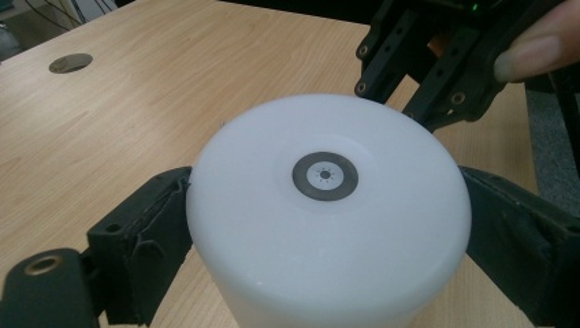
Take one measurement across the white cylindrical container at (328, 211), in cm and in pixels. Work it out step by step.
Actual span: about 6.9 cm
Opposite edges: (188, 211), (469, 211)
Span in pixels = 469 - 188 = 281 px
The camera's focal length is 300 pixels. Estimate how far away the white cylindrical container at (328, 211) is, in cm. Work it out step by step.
Depth = focal length * actual span / span in pixels = 300 * 6.9 / 281 = 7.4 cm
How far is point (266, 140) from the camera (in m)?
0.083
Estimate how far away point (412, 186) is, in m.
0.074
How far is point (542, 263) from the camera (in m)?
0.060
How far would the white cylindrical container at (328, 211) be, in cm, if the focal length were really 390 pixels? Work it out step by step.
Depth = focal length * actual span / span in pixels = 390 * 6.9 / 281 = 9.6 cm
